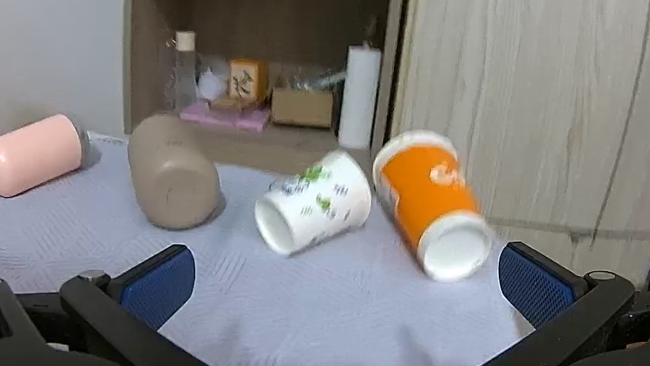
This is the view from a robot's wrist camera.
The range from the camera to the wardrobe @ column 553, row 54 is 66 centimeters.
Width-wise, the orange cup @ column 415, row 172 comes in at 7 centimeters.
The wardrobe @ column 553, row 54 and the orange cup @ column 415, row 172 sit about 39 centimeters from each other.
